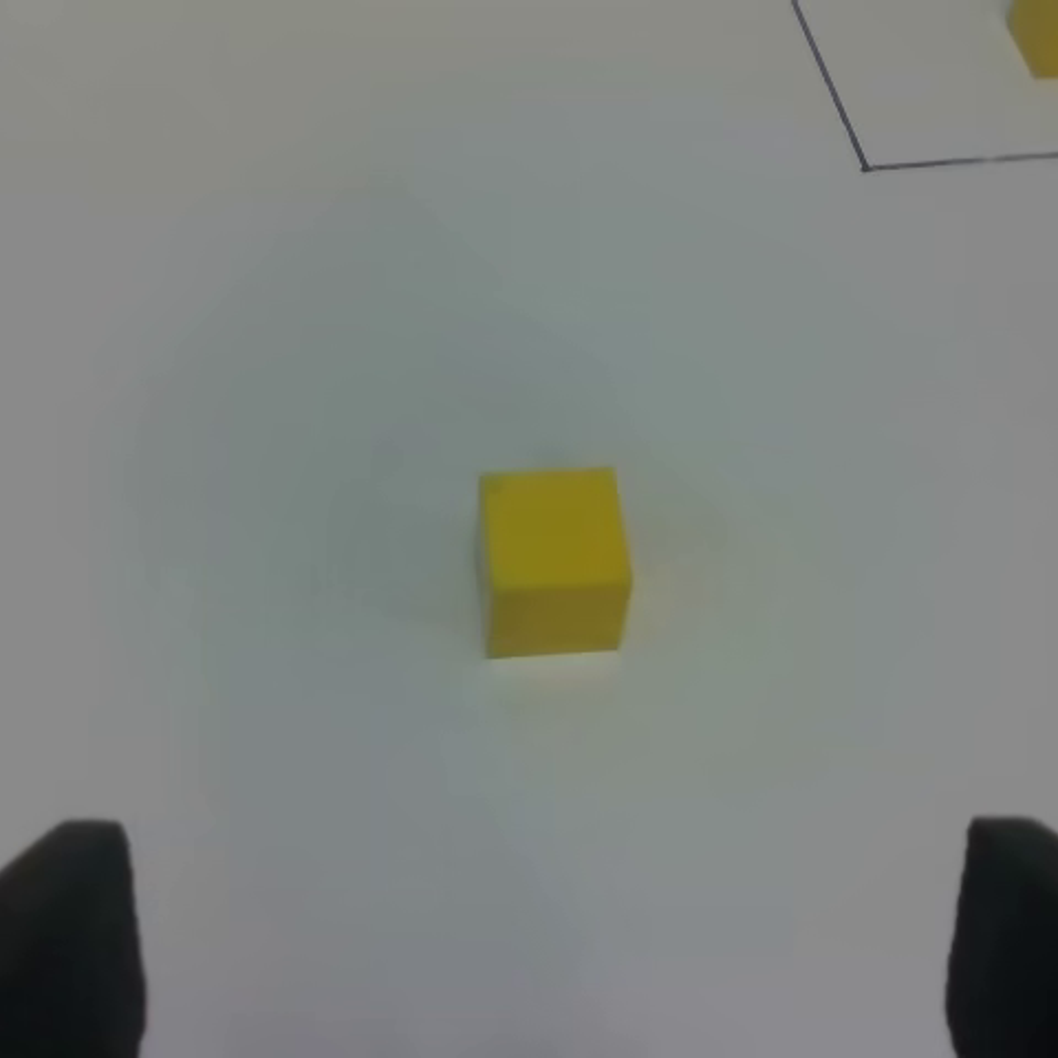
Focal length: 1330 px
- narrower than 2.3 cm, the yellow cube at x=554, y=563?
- No
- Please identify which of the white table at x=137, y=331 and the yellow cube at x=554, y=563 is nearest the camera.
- The yellow cube
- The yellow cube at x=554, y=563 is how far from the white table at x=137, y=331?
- 17.7 cm
